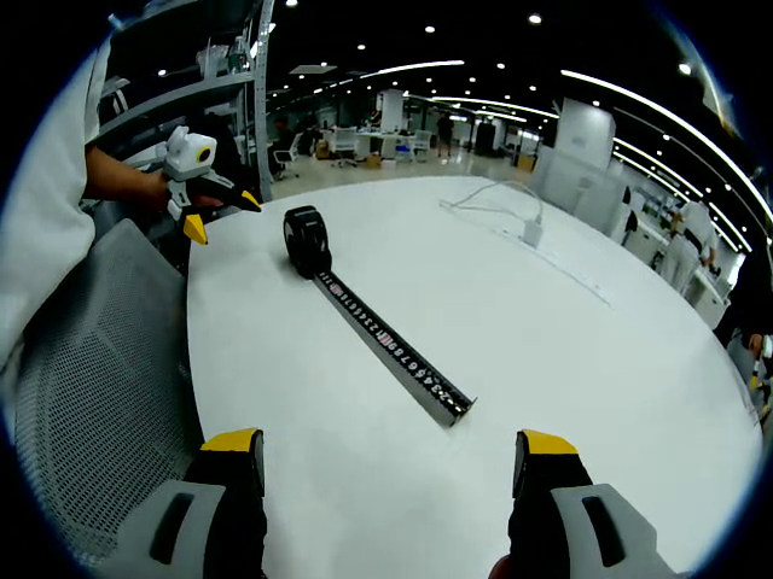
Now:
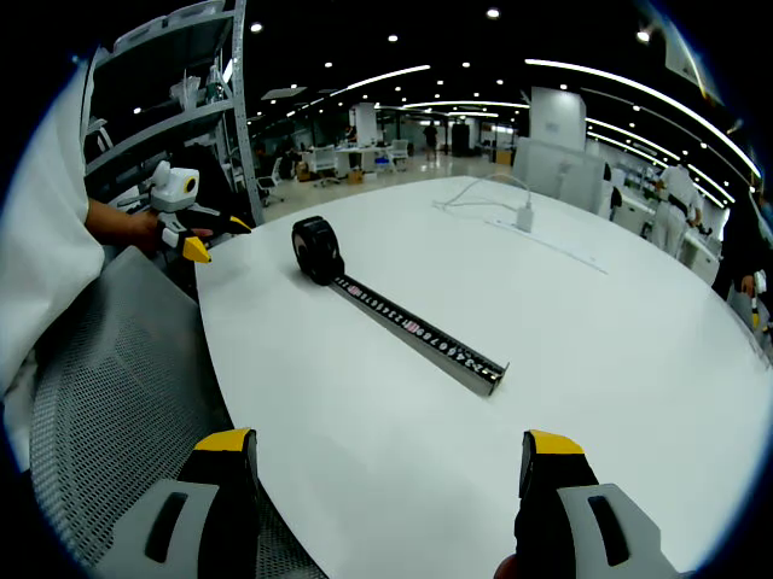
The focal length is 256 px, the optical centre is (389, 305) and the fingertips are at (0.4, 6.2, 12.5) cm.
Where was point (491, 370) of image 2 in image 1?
[457, 402]
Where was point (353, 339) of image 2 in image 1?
[324, 343]
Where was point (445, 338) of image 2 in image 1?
[416, 357]
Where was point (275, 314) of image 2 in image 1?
[256, 305]
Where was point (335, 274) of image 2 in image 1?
[320, 269]
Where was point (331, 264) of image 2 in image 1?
[317, 258]
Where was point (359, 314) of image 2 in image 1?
[337, 315]
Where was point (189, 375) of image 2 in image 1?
[166, 360]
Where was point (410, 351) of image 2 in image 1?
[379, 365]
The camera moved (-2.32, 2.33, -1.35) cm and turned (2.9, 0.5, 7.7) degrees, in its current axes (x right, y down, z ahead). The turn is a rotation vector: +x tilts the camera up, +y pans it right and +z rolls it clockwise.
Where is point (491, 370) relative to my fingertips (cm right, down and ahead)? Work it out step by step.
In image 1: (457, 402)
Lens distortion: small
With the camera's turn undone = (457, 402) rotated by (-2.9, -0.5, -7.7) degrees = (469, 407)
Parallax in y = 407 - 370 = 37 px
Pixels from centre = 407 - 305 = 102 px
Depth = (focal length * move down - pixels from centre * move ahead) / parallax = (256 * 2.33 - 102 * (-1.35)) / 37 = (596.48 - (-137.7)) / 37 = 734.18 / 37 = 19.8 cm
Right of the camera: about 8.6 cm
Down from the camera: about 5.5 cm
Offset = (right, down, depth) - fingertips = (8.6, 5.5, 19.8) - (0.4, 6.2, 12.5) = (8.2, -0.7, 7.3) cm
Between the fingers? no
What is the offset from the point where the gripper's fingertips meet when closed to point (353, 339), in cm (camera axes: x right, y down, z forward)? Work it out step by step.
In image 1: (324, 343)
Lens distortion: small
With the camera's turn undone = (324, 343) rotated by (-2.9, -0.5, -7.7) degrees = (328, 365)
Parallax in y = 365 - 339 = 26 px
Pixels from centre = 365 - 305 = 60 px
Depth = (focal length * move down - pixels from centre * move ahead) / parallax = (256 * 2.33 - 60 * (-1.35)) / 26 = (596.48 - (-81)) / 26 = 677.48 / 26 = 26.1 cm
Right of the camera = (x - centre x) * depth / focal length = (353 - 389) * 26.1 / 256 = -3.7 cm
Down from the camera = (y - centre y) * depth / focal length = (339 - 305) * 26.1 / 256 = 3.5 cm
Offset = (right, down, depth) - fingertips = (-3.7, 3.5, 26.1) - (0.4, 6.2, 12.5) = (-4.1, -2.7, 13.6) cm
Between the fingers? no
